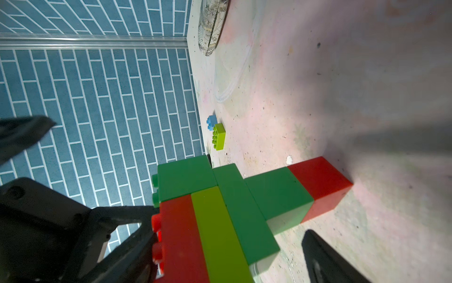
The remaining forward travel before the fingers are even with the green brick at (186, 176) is 2.6 centimeters.
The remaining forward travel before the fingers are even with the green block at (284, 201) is 1.6 centimeters.
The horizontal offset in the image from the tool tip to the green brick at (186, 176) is 3.0 centimeters to the left.
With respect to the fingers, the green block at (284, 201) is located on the right.
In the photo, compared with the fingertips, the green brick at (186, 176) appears higher.
